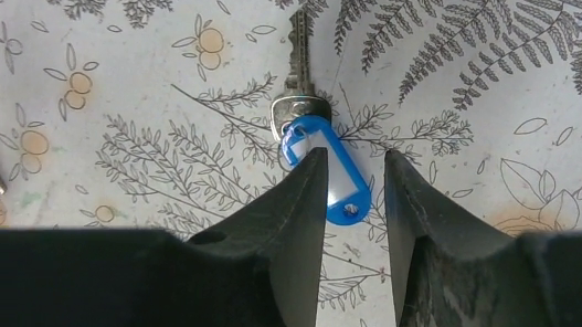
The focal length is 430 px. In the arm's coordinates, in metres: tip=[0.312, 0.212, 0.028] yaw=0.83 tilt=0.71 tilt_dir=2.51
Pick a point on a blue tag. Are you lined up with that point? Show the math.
Blue tag: at (310, 132)
Where the gripper would land if it went straight down: (362, 143)
Error right in the image ≈ -0.020 m
Error up in the image ≈ 0.007 m
Image right, in the arm's axes = (cos(yaw), sin(yaw)) = (cos(0.83), sin(0.83)) = (0.675, 0.738)
Image up, in the arm's axes = (-sin(yaw), cos(yaw)) = (-0.738, 0.675)
Move = error right * image right + error up * image up = -0.020 * (0.675, 0.738) + 0.007 * (-0.738, 0.675) = (-0.019, -0.010) m
Target = tip + move = (0.312, 0.212) + (-0.019, -0.010) = (0.293, 0.202) m
Distance to move = sqrt((-0.019)^2 + (-0.010)^2) = 0.021 m
Lined up (within 0.02 m)? 0.021 >= 0.02, so no
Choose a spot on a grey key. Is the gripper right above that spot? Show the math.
Grey key: at (298, 101)
Where the gripper would land if it went straight down: (362, 143)
Error right in the image ≈ -0.025 m
Error up in the image ≈ 0.017 m
Image right, in the arm's axes = (cos(yaw), sin(yaw)) = (cos(0.83), sin(0.83)) = (0.675, 0.738)
Image up, in the arm's axes = (-sin(yaw), cos(yaw)) = (-0.738, 0.675)
Move = error right * image right + error up * image up = -0.025 * (0.675, 0.738) + 0.017 * (-0.738, 0.675) = (-0.029, -0.007) m
Target = tip + move = (0.312, 0.212) + (-0.029, -0.007) = (0.283, 0.205) m
Distance to move = sqrt((-0.029)^2 + (-0.007)^2) = 0.030 m
Lined up (within 0.02 m)? 0.030 >= 0.02, so no
